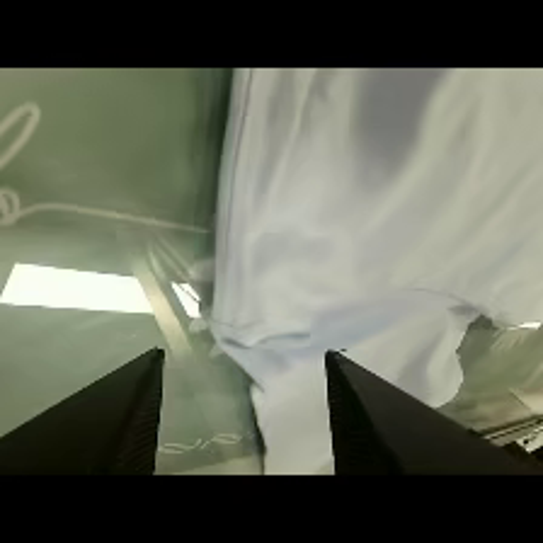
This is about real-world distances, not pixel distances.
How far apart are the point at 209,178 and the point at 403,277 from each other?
0.506 feet

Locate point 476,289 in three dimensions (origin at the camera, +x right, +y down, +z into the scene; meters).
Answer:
(0.147, 0.006, 0.383)

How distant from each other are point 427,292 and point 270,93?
0.633 ft

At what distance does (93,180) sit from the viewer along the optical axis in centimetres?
17.1

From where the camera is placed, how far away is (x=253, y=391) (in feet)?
0.956

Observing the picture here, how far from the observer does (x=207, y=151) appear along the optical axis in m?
0.190

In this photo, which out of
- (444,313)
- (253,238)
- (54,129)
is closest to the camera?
(54,129)

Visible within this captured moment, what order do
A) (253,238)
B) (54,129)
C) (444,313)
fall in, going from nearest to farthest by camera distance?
(54,129), (253,238), (444,313)

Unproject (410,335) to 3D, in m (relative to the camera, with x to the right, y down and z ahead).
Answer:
(0.099, 0.034, 0.365)

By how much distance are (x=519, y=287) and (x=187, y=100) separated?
13.54 inches

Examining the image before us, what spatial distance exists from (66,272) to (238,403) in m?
0.139

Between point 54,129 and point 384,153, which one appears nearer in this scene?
point 54,129

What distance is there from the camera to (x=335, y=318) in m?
0.296

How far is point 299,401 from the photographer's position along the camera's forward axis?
12.83 inches

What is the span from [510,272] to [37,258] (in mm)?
332

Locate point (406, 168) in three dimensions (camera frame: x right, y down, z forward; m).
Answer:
(0.068, -0.050, 0.258)

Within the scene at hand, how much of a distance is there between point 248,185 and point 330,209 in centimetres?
4.9

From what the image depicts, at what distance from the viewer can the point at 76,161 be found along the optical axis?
0.165 meters

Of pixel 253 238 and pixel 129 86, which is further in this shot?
pixel 253 238

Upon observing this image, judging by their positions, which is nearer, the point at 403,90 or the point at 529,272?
the point at 403,90

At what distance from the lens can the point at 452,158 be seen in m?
0.276

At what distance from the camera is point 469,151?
0.923 ft

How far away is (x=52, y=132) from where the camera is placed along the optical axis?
0.511 feet
